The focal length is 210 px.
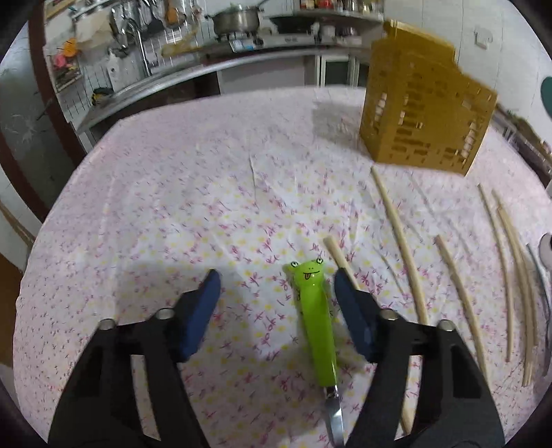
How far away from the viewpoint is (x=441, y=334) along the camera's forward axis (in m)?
0.054

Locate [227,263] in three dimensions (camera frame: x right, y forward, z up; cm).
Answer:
(-3.3, 14.1, -3.0)

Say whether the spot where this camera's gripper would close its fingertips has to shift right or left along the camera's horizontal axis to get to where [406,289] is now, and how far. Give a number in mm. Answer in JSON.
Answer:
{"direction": "right", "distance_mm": 92}

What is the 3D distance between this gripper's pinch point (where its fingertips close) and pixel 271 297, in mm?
15

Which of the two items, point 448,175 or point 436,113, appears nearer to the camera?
point 436,113

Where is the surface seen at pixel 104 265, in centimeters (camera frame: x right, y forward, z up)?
(-15.2, 14.0, -4.0)

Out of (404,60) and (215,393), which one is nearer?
(215,393)

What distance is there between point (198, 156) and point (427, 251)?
0.804 ft

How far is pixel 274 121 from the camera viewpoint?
26.4 centimetres

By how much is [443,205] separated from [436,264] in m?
0.075

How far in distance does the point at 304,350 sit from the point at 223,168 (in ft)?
0.576

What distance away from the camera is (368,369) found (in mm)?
93

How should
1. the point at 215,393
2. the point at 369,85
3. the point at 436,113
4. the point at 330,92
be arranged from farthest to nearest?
the point at 330,92, the point at 369,85, the point at 436,113, the point at 215,393

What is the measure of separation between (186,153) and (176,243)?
127 millimetres

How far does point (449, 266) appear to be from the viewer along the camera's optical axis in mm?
127

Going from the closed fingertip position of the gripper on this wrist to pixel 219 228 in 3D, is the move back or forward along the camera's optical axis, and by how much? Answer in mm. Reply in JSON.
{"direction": "forward", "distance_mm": 29}

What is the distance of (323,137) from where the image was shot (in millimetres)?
235

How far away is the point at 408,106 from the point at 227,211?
19.4 cm

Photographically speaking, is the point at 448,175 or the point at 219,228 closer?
the point at 219,228

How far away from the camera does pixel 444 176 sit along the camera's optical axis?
7.62 inches

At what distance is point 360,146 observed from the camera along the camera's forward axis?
22.5cm

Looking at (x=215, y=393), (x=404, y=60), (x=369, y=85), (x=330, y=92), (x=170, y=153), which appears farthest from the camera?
(x=330, y=92)

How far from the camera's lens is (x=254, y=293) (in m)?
0.128

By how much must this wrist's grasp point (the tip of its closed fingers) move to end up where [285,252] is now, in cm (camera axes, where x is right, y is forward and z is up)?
(0.7, 1.5, 1.2)

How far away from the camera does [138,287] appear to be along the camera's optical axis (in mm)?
129

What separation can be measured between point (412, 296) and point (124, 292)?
0.210 m

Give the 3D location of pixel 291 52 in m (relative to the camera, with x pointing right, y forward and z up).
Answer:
(0.075, 0.801, 0.815)
